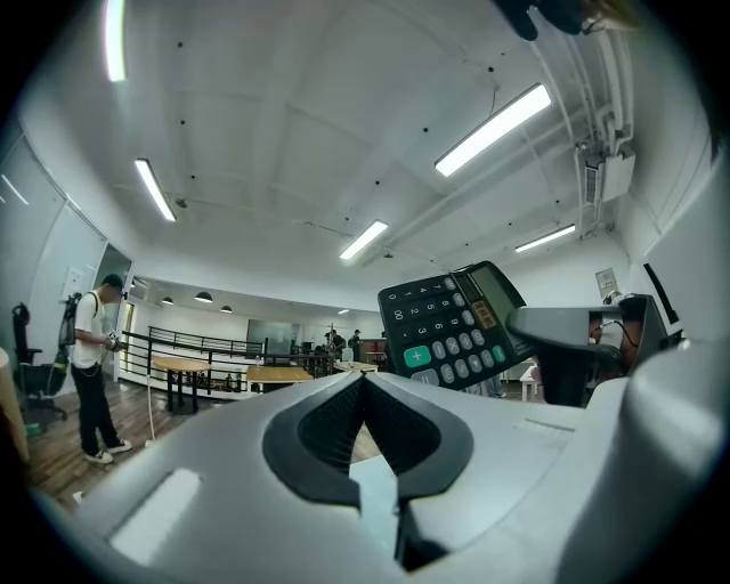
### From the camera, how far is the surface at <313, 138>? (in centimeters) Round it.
The depth of the surface at <313, 138> is 178 cm.

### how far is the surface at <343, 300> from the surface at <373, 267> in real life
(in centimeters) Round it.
distance from the surface at <373, 267> to the surface at <343, 300> is roughly 133 cm

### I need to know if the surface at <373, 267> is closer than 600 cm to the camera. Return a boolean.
True

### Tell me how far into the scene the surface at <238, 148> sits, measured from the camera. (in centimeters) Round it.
From the viewpoint of this photo, the surface at <238, 148> is 171 cm away.

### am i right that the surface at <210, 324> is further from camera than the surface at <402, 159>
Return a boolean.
True

